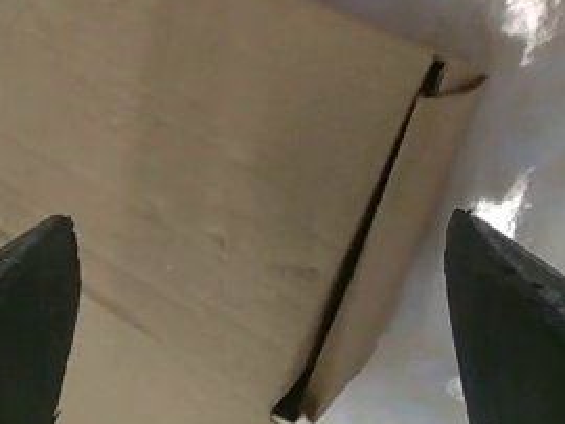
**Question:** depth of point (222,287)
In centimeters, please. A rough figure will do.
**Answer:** about 21 cm

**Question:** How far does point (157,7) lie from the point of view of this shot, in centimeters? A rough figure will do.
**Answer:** about 20 cm

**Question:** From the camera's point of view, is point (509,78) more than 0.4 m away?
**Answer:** no

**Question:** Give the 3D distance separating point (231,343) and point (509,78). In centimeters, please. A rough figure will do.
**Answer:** about 10 cm

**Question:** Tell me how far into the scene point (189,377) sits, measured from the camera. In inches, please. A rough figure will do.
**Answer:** about 9 in

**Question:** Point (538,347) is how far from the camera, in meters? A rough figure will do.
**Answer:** about 0.10 m

